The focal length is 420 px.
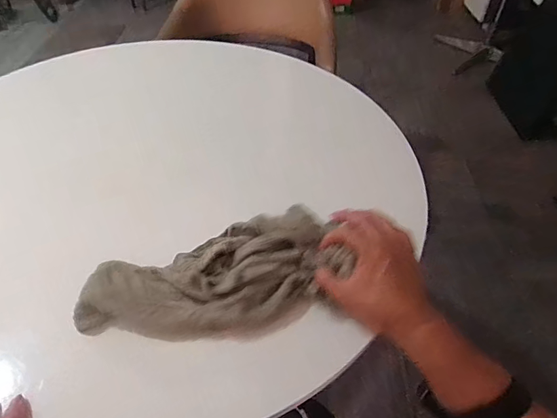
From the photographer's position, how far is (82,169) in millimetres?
753

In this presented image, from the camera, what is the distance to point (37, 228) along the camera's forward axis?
0.704 m

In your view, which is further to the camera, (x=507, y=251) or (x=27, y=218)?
(x=507, y=251)

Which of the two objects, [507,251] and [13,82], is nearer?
[13,82]

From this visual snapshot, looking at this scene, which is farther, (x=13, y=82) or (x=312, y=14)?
(x=312, y=14)

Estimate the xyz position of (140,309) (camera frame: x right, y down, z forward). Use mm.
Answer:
(-140, 102, 420)

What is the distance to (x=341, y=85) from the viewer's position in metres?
0.774

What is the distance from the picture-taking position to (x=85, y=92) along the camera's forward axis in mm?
774

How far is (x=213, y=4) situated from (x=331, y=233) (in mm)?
1342

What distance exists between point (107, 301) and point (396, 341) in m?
0.286

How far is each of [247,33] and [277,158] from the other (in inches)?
35.61

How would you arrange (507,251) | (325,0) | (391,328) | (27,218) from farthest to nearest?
1. (507,251)
2. (325,0)
3. (27,218)
4. (391,328)

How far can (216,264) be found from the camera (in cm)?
46.1

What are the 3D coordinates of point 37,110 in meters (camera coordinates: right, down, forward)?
(-0.433, -0.177, 0.750)

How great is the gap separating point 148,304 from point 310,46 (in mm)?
1229

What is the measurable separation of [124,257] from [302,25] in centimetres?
102.1

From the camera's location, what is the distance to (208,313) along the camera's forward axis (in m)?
0.421

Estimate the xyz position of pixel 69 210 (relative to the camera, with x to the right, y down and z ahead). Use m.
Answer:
(-0.370, 0.003, 0.737)

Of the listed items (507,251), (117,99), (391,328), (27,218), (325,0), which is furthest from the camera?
(507,251)

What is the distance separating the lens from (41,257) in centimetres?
70.0

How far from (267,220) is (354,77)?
97.45 inches

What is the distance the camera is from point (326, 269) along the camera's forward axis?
0.447 m

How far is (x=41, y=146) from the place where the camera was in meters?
0.738
